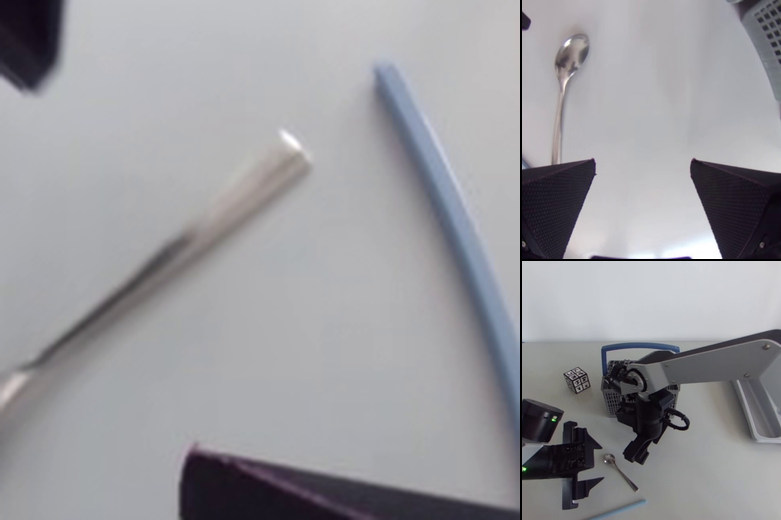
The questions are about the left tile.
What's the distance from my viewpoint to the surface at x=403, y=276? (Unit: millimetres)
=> around 161 mm
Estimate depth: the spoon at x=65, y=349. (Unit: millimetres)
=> around 154 mm
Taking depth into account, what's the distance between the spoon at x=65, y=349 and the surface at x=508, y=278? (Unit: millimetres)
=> around 102 mm
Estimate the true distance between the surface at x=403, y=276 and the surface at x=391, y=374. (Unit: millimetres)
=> around 22 mm
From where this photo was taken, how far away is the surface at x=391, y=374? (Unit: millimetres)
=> around 152 mm
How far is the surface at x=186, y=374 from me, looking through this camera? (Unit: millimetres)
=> around 153 mm
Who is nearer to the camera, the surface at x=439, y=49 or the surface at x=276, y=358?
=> the surface at x=276, y=358
